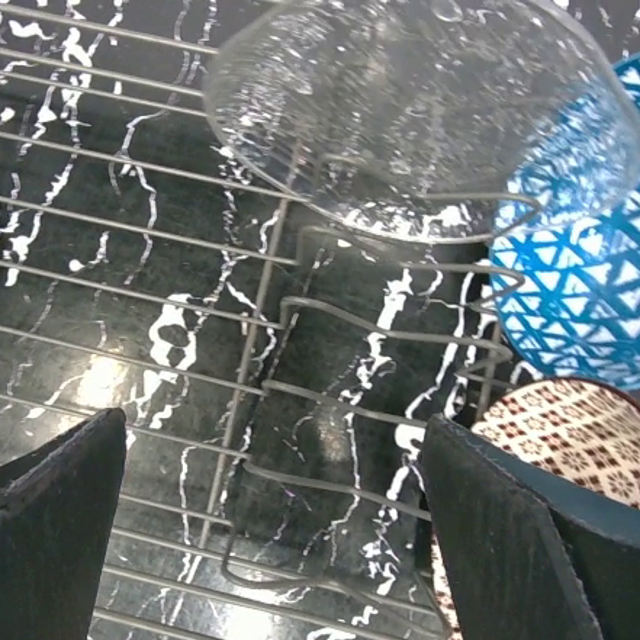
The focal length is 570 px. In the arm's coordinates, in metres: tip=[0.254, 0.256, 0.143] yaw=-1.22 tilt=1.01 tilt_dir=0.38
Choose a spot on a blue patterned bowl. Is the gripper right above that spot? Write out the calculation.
Blue patterned bowl: pixel (632, 247)
Going straight down, the gripper lands at: (283, 430)
Offset right in the image ≈ 0.150 m
Offset up in the image ≈ 0.075 m
Image right, in the arm's axes = (cos(yaw), sin(yaw)) = (cos(-1.22), sin(-1.22)) = (0.344, -0.939)
Image up, in the arm's axes = (-sin(yaw), cos(yaw)) = (0.939, 0.344)
Move = offset right · image right + offset up · image up = 0.150 · (0.344, -0.939) + 0.075 · (0.939, 0.344) = (0.122, -0.115) m
Goal = tip + move = (0.254, 0.256) + (0.122, -0.115) = (0.376, 0.141) m
Distance to move = √(0.122² + (-0.115)²) = 0.168 m
Lined up (within 0.02 m)? 0.168 ≥ 0.02, so no
